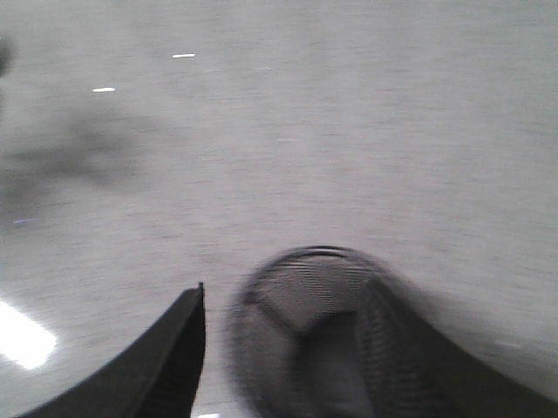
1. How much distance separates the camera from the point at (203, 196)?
36.3 cm.
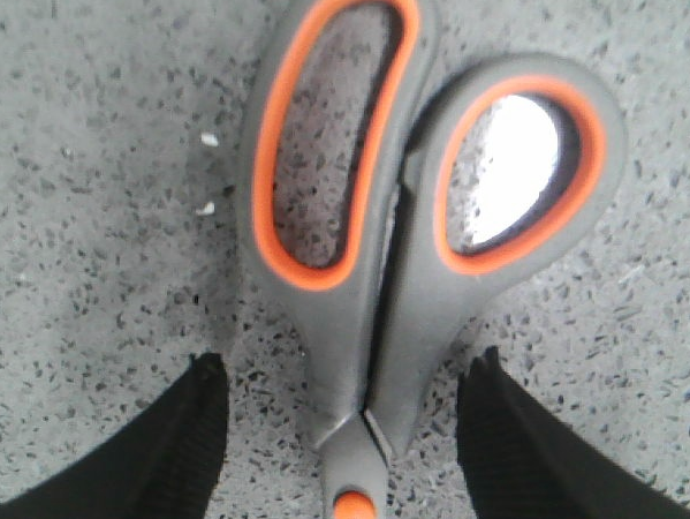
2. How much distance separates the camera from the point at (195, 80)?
12.8 cm.
